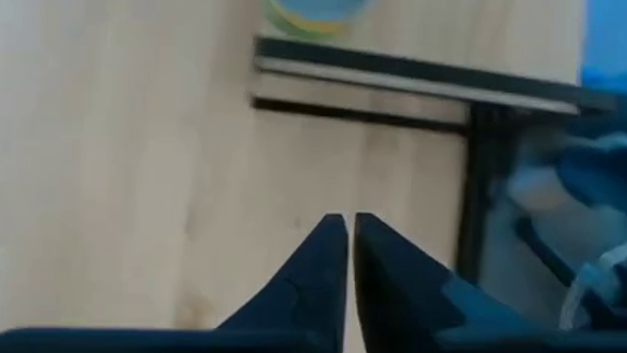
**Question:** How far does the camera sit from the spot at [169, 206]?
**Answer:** 39.9 cm

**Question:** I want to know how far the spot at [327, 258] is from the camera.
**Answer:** 8.1 cm

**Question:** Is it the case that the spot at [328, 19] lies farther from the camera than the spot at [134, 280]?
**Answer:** no

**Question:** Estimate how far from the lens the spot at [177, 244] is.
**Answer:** 40.0 cm

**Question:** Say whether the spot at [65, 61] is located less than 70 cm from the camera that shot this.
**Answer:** yes

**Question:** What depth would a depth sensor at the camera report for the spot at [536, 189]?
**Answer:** 42.1 cm

